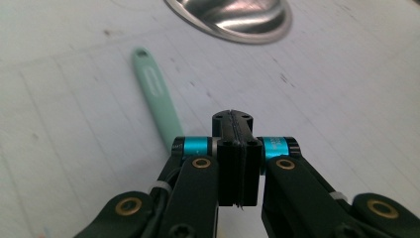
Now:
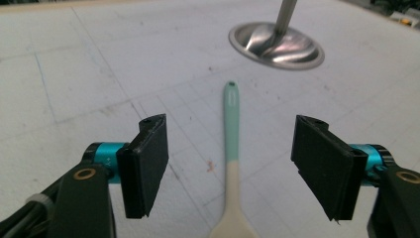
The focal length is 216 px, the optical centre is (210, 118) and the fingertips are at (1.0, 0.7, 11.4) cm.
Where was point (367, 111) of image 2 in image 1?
[329, 120]
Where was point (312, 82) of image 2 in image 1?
[265, 68]
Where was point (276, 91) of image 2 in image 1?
[208, 82]
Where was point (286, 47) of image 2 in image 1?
[241, 5]
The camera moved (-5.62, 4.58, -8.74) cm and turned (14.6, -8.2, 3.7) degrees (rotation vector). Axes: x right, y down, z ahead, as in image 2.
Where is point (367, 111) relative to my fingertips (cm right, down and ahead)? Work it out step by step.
Match in image 1: (329, 120)
Lens distortion: small
Without the rotation = (329, 120) rotated by (-14.6, 8.2, -3.7) degrees = (380, 170)
Parallax in y = 170 - 111 = 59 px
Pixels from centre = 170 - 118 = 52 px
Depth = (focal length · move down - pixels from centre · move ahead) / parallax = (216 · 4.58 - 52 · (-8.74)) / 59 = (989.28 - (-454.48)) / 59 = 1443.76 / 59 = 24.5 cm
Right of the camera ≈ 18.2 cm
Down from the camera ≈ -0.8 cm
From the fingertips = (right, down, depth) - fingertips = (18.2, -0.8, 24.5) - (1.0, 0.7, 11.4) = (17.2, -1.5, 13.1) cm
Would the fingertips close on that exact spot? no
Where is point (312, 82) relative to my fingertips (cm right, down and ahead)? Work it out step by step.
Match in image 1: (265, 68)
Lens distortion: small
Without the rotation = (265, 68) rotated by (-14.6, 8.2, -3.7) degrees = (296, 118)
Parallax in y = 118 - 82 = 36 px
Pixels from centre = 118 - 118 = 0 px
Depth = (focal length · move down - pixels from centre · move ahead) / parallax = (216 · 4.58 - 0 · (-8.74)) / 36 = (989.28 - 0) / 36 = 989.28 / 36 = 27.5 cm
Right of the camera = (x - centre x) · depth / focal length = (312 - 210) · 27.5 / 216 = 13.0 cm
Down from the camera = (y - centre y) · depth / focal length = (82 - 118) · 27.5 / 216 = -4.6 cm
From the fingertips = (right, down, depth) - fingertips = (13.0, -4.6, 27.5) - (1.0, 0.7, 11.4) = (12.0, -5.3, 16.1) cm
Would the fingertips close on that exact spot? no
